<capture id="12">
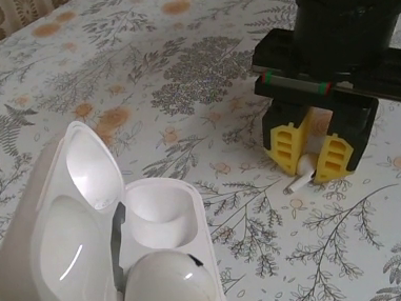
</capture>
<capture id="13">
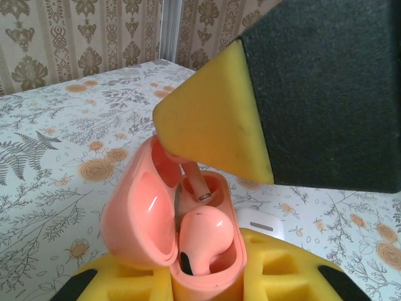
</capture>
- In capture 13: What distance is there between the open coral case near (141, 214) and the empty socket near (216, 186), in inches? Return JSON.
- {"value_in": 1.5}
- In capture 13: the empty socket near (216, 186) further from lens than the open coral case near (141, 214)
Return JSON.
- {"value": true}
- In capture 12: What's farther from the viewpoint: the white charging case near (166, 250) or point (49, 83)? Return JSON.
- {"value": "point (49, 83)"}
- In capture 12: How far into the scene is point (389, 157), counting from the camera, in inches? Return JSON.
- {"value_in": 13.6}
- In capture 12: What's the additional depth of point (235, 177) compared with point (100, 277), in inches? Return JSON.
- {"value_in": 10.7}
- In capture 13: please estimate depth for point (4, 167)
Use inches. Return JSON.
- {"value_in": 12.1}
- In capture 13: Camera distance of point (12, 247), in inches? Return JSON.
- {"value_in": 9.1}
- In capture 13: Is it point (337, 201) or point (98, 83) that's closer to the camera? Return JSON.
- {"value": "point (337, 201)"}
